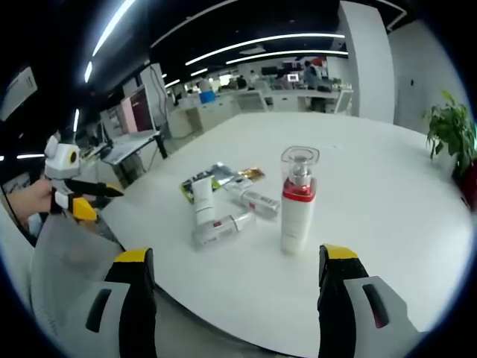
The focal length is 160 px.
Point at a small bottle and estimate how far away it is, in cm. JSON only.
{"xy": [209, 233], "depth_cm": 26.7}
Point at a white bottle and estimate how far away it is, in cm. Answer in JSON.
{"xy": [299, 194], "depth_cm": 16.0}
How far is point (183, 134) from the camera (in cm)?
368.8
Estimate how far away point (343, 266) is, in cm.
6.5
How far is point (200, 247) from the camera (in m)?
0.274
